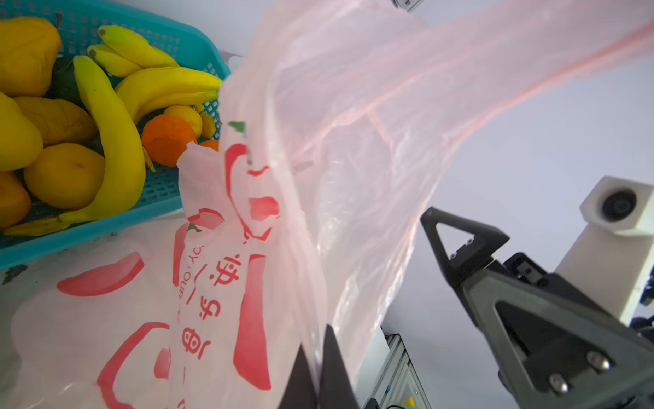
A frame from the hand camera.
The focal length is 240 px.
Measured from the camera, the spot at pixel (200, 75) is 36.4 cm away.
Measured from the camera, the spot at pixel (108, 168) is 24.0 cm away.
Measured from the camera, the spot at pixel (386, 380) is 59.7 cm away.
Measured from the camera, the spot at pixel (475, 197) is 56.2 cm away.
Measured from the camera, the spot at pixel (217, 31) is 44.1 cm away.
